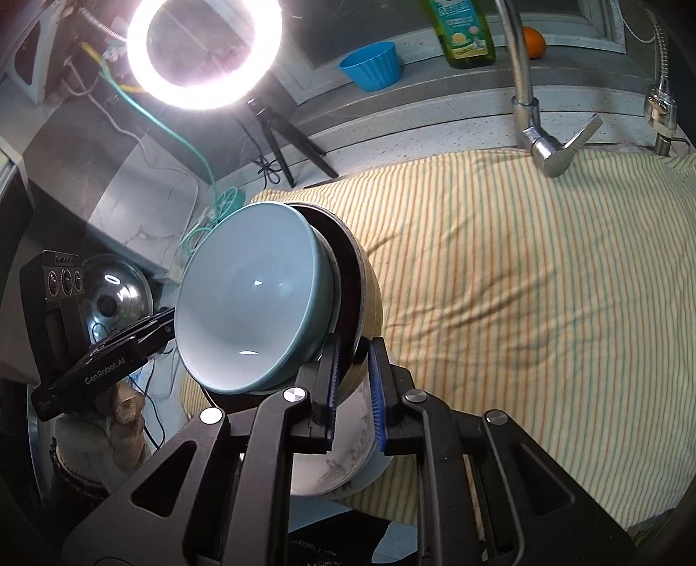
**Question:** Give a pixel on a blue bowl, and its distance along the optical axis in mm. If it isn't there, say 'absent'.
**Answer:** 248,300, 155 millimeters

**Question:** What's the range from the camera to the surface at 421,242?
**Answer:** Somewhere near 285 millimeters.

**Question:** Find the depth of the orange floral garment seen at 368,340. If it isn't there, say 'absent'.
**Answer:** absent

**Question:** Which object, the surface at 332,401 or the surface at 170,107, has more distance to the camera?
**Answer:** the surface at 170,107

